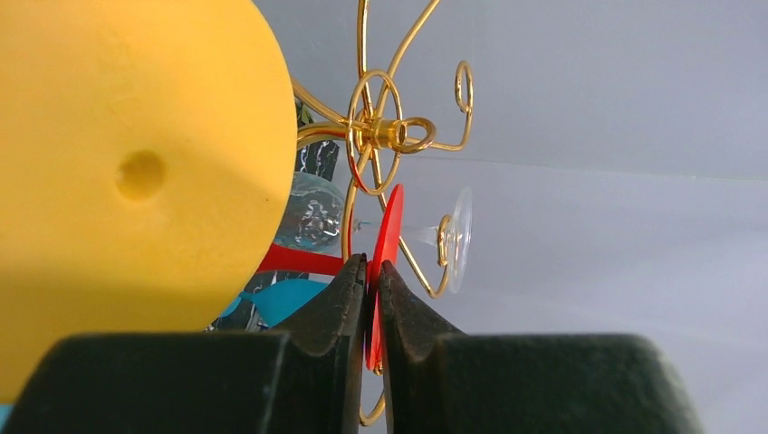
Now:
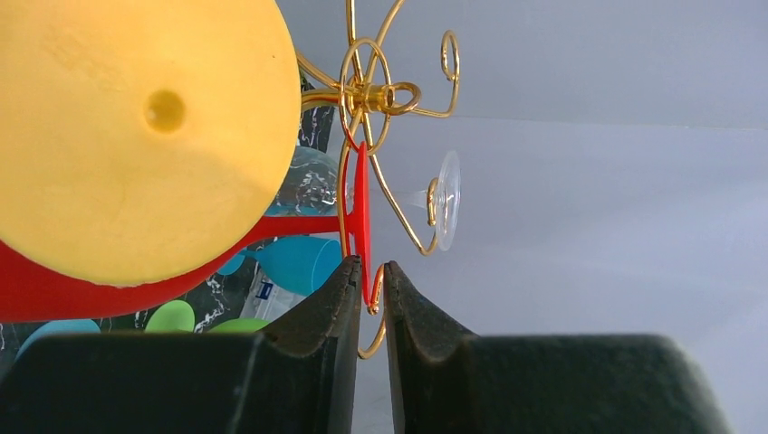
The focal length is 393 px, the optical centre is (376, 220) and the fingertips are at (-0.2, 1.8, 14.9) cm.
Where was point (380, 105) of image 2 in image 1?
[391, 142]
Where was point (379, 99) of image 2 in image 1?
[389, 136]
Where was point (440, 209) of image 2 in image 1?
[451, 248]
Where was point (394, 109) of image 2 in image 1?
[406, 147]
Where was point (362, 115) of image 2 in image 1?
[371, 151]
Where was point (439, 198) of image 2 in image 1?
[450, 236]
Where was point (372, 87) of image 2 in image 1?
[383, 122]
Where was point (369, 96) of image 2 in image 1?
[380, 131]
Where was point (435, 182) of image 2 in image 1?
[446, 219]
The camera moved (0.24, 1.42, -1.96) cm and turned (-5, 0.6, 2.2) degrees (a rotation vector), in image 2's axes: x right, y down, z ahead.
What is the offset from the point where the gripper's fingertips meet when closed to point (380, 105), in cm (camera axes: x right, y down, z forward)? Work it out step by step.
In image 1: (391, 142)
Lens distortion: small
Without the rotation = (391, 142) rotated by (5, -0.6, -2.2) degrees = (383, 105)
Parallax in x = 383 - 380 = 3 px, too small to triangulate
Depth ≈ 19.2 cm
Right of the camera = (x - centre x) × depth / focal length = (380 - 376) × 19.2 / 393 = 0.2 cm
Down from the camera = (y - centre y) × depth / focal length = (105 - 220) × 19.2 / 393 = -5.6 cm
Offset = (right, down, depth) - fingertips = (0.2, -5.6, 19.2) - (-0.2, 1.8, 14.9) = (0.4, -7.4, 4.3) cm
Between the fingers? no
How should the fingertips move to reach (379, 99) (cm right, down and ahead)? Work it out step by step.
In image 1: (389, 136)
Lens distortion: small
Without the rotation = (389, 136) rotated by (5, -0.6, -2.2) degrees = (381, 99)
Parallax in x = 381 - 379 = 2 px, too small to triangulate
Depth ≈ 19.1 cm
Right of the camera = (x - centre x) × depth / focal length = (379 - 376) × 19.1 / 393 = 0.1 cm
Down from the camera = (y - centre y) × depth / focal length = (99 - 220) × 19.1 / 393 = -5.9 cm
Offset = (right, down, depth) - fingertips = (0.1, -5.9, 19.1) - (-0.2, 1.8, 14.9) = (0.3, -7.7, 4.2) cm
Between the fingers? no
